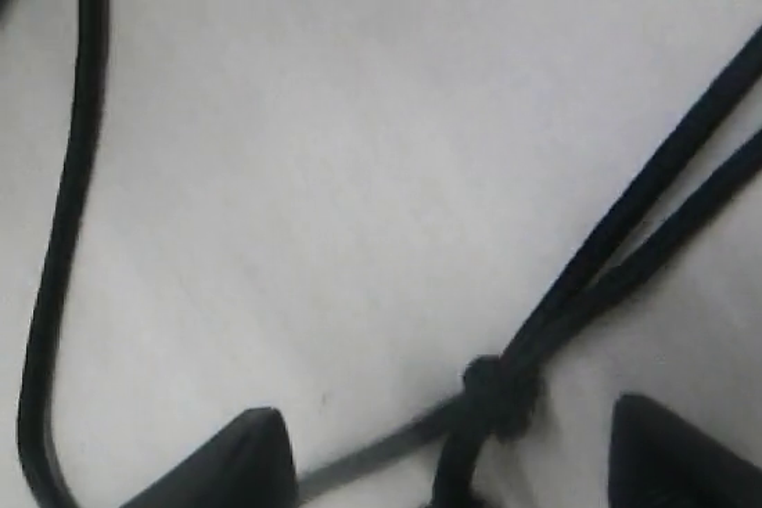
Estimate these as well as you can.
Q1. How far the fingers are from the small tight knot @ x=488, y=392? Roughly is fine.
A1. Estimated at 0.04 m.

